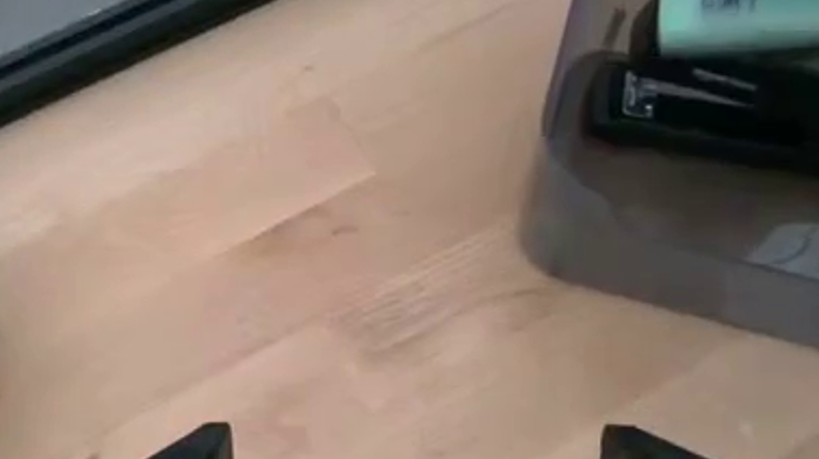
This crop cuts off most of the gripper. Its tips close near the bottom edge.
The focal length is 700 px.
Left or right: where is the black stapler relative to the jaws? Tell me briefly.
My answer: right.
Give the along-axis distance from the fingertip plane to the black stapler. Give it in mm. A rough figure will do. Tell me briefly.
Still 181 mm.
